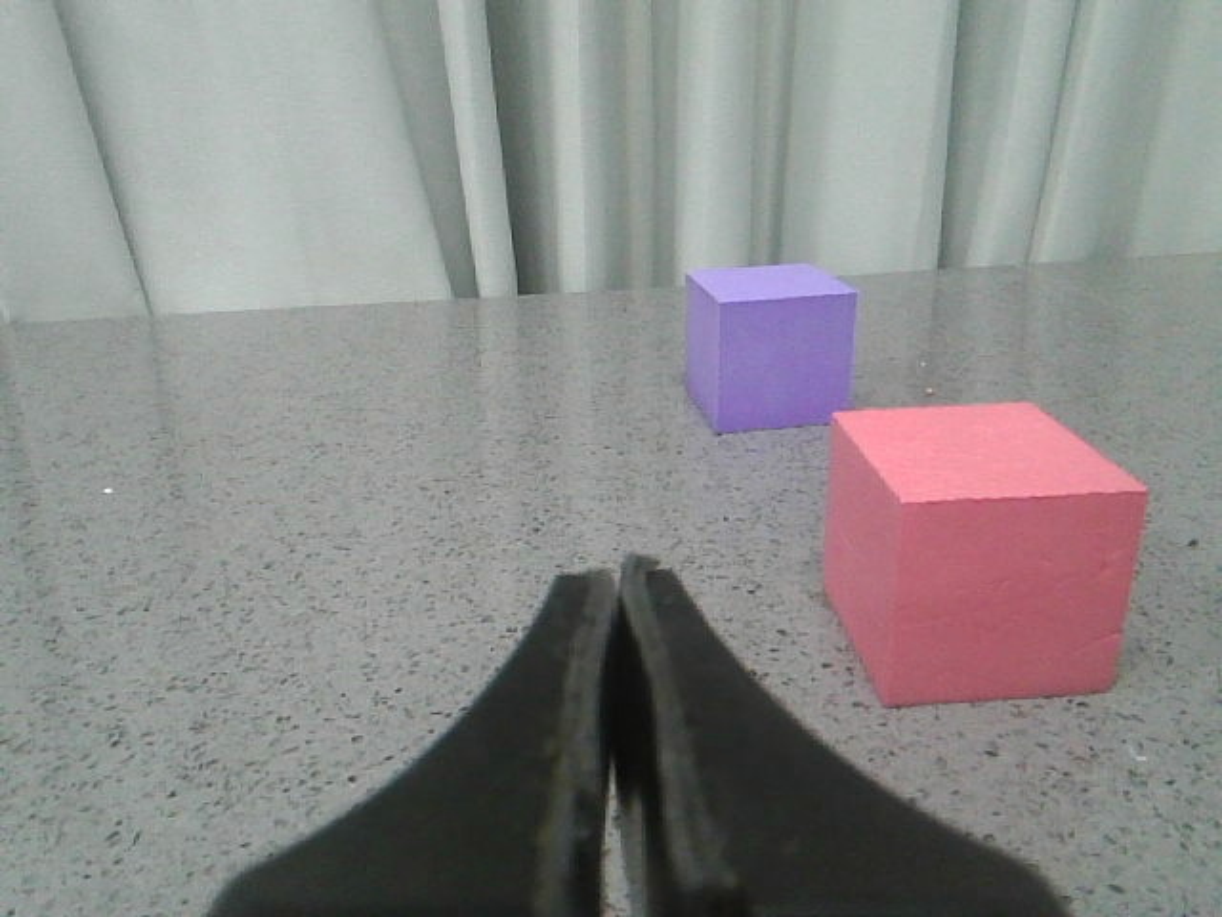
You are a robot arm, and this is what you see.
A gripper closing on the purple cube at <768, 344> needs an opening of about 8 centimetres.
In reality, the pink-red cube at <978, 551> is 8 centimetres wide.
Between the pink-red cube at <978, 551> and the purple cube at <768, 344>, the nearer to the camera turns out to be the pink-red cube.
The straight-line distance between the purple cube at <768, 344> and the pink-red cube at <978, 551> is 18 centimetres.
